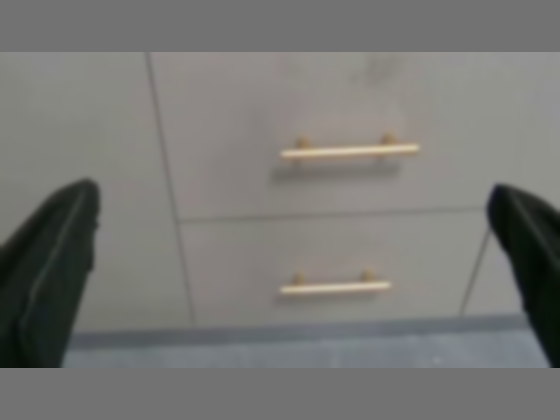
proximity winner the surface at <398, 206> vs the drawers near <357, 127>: The drawers near <357, 127>
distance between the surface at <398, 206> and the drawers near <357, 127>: 14.9 cm
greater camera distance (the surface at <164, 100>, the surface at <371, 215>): The surface at <371, 215>
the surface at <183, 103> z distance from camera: 56.4 cm
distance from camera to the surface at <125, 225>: 67.1 cm
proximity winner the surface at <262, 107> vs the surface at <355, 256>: The surface at <262, 107>
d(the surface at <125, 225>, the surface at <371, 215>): 33.0 cm
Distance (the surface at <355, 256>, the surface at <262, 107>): 28.7 cm
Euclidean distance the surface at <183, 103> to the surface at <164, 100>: 2.1 cm
